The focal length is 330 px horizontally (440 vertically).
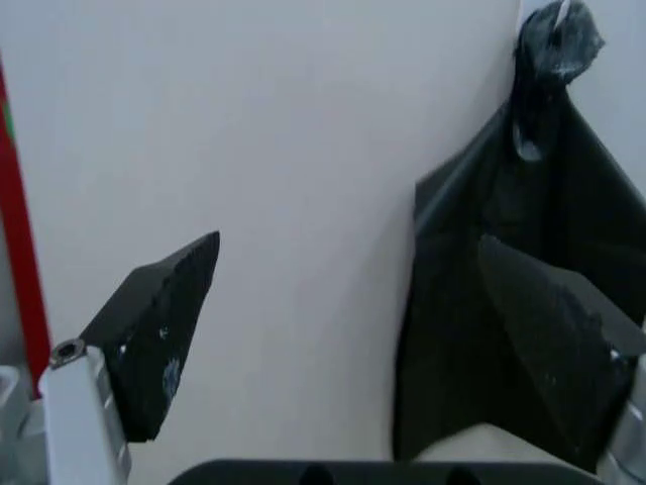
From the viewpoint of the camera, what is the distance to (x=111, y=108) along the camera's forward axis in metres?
0.376

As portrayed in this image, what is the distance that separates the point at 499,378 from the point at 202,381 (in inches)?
16.18

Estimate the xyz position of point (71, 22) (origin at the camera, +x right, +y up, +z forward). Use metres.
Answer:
(-0.276, 0.186, 0.354)

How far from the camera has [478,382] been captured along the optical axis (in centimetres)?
43.6

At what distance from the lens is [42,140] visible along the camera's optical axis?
1.254ft

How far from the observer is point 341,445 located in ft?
1.623

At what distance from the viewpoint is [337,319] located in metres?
0.447

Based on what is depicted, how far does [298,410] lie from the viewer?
479 millimetres

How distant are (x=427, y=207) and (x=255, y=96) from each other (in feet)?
0.712

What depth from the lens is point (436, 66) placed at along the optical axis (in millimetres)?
376

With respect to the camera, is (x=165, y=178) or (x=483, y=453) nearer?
(x=165, y=178)

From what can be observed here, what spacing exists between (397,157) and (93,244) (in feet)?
1.287

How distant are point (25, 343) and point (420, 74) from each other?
73.7 centimetres

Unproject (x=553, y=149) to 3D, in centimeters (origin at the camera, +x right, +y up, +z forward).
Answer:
(26.6, 8.6, 37.3)

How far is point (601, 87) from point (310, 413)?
0.486 meters

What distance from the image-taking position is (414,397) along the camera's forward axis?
41.1 cm

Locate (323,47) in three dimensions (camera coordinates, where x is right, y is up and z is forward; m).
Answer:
(0.002, 0.170, 0.369)

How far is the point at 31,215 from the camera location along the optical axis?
1.322ft

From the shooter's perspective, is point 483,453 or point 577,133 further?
point 483,453

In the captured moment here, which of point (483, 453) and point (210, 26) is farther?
point (483, 453)

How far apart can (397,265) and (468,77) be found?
0.620 ft
